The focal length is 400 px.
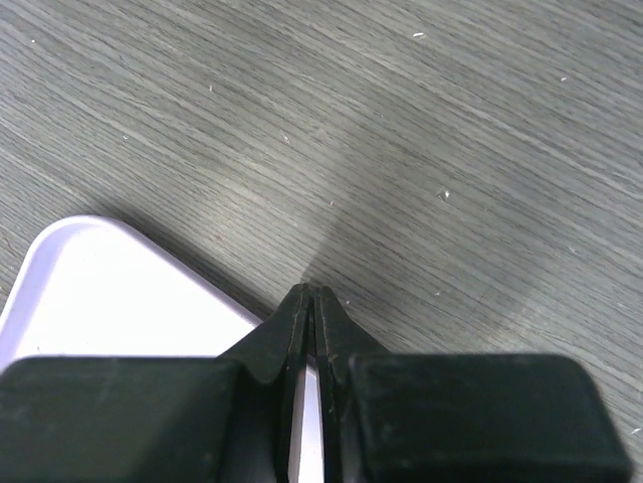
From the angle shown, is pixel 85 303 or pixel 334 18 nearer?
pixel 334 18

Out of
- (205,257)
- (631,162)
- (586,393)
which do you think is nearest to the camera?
(586,393)

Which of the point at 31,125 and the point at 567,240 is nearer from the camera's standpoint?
the point at 567,240

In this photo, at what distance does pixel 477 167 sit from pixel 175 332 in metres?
0.136

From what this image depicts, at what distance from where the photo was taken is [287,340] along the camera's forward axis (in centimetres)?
9.3

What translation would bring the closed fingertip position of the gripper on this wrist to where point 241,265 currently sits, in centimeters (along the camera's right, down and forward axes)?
(-2.7, -1.0, 0.8)

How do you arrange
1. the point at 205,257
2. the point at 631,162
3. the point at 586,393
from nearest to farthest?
the point at 586,393, the point at 631,162, the point at 205,257

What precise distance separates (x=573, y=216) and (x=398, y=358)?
4.86 inches

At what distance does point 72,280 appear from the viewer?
0.576ft

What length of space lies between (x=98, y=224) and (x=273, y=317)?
4.02 inches

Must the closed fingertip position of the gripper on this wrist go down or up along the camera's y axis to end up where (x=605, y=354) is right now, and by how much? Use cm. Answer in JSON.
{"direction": "down", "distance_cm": 1.9}

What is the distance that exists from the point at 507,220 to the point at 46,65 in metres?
0.194

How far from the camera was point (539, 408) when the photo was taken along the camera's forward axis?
0.031 m

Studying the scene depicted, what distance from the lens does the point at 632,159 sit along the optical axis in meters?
0.122

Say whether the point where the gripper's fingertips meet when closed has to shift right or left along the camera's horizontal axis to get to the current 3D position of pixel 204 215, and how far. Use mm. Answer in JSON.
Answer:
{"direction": "left", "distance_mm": 43}

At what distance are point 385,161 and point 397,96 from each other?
0.022m

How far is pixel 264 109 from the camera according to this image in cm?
14.6

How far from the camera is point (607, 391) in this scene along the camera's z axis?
0.032m

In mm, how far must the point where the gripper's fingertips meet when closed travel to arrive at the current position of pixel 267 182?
45

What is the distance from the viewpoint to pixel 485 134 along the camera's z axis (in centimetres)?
13.1

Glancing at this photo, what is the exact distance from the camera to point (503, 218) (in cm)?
13.3

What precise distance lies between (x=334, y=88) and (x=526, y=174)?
72 millimetres

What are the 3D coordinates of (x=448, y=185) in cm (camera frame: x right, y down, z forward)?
(4.6, -2.1, 13.6)

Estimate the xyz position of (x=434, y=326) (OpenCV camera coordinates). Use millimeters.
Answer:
(43, 29, 144)

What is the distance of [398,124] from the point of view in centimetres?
13.7

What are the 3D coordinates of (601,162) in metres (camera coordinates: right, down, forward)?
(0.091, -0.027, 0.124)
